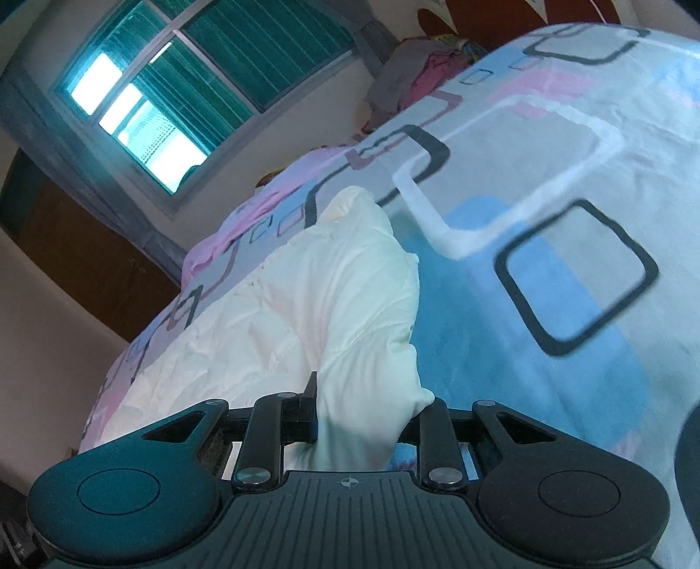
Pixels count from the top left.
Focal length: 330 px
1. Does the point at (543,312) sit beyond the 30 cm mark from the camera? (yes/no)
no
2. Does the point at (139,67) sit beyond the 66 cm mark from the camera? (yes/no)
yes
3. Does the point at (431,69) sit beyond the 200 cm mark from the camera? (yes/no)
no
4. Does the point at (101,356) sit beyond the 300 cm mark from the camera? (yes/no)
no
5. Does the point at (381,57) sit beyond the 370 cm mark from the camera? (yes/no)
no
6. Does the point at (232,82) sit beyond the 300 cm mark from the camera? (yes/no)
no
